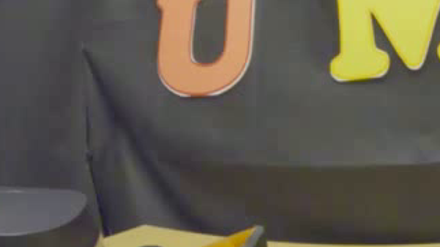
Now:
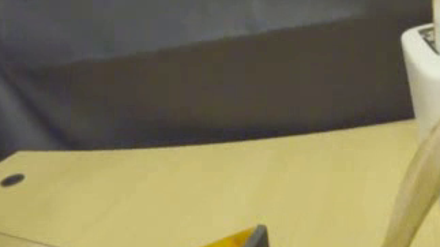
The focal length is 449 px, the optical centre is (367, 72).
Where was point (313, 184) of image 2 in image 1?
out of view
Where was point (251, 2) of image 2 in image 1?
[422, 137]
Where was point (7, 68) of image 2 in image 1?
[150, 155]
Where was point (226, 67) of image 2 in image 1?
[390, 188]
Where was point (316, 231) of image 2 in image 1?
out of view
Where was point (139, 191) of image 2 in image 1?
out of view
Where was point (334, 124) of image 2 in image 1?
out of view
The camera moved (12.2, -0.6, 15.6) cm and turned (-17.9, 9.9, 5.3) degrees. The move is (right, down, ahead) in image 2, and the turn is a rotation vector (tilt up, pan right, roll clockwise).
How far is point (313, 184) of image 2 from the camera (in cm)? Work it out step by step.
Match in image 1: out of view, so can't triangulate
Estimated depth ≈ 48.8 cm
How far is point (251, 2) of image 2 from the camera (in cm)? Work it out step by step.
Match in image 1: (422, 137)
Lens distortion: too large to triangulate
Estimated depth ≈ 59.5 cm
